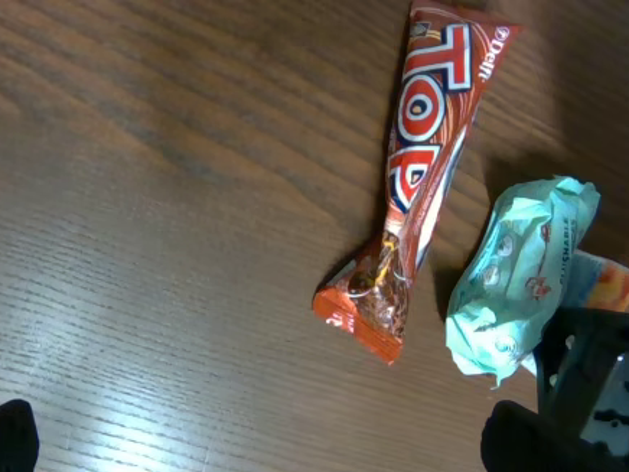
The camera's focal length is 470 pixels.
Query: What's the depth of the teal packet at (507, 295) in this frame (centimeters)?
Result: 24.4
Query: How long is the teal packet at (507, 295) from one end to the other (centimeters)?
Result: 11.1
Query: From this vantage point, how far off is the snack bag at (459, 41) (centimeters)?
Result: 21.4
